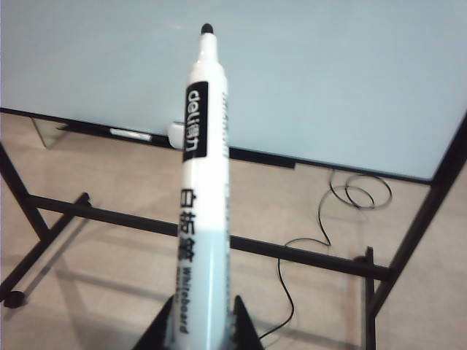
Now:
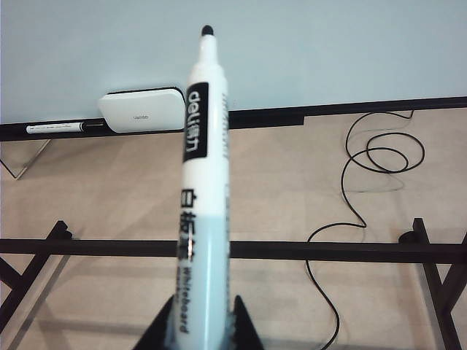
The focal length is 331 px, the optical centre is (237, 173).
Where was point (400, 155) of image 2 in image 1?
[370, 197]
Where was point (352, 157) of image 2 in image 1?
[332, 188]
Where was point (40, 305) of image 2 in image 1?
[57, 258]
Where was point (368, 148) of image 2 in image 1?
[347, 184]
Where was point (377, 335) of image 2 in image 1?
[319, 327]
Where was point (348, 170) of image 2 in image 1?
[326, 199]
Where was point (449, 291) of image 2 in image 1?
[375, 300]
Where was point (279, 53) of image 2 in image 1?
[286, 123]
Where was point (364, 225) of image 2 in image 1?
[329, 244]
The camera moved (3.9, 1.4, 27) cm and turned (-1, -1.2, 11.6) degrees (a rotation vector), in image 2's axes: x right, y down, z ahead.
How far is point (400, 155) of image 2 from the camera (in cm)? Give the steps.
In image 1: (370, 197)
Lens distortion: small
Without the rotation = (370, 197) rotated by (1, 1.2, -11.6) degrees = (380, 163)
Parallax in x = 380 - 400 = -20 px
Pixels from centre = 380 - 237 = 143 px
Depth = (focal length * move right - pixels from centre * move ahead) / parallax = (331 * 3.9 - 143 * 27) / (-20) = (1290.9 - 3861) / (-20) = -2570.1 / (-20) = 128.5 cm
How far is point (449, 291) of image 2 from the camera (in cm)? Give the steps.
In image 1: (375, 300)
Lens distortion: small
Without the rotation = (375, 300) rotated by (1, 1.2, -11.6) degrees = (405, 264)
Parallax in x = 405 - 449 = -44 px
Pixels from centre = 405 - 237 = 168 px
Depth = (focal length * move right - pixels from centre * move ahead) / parallax = (331 * 3.9 - 168 * 27) / (-44) = (1290.9 - 4536) / (-44) = -3245.1 / (-44) = 73.8 cm
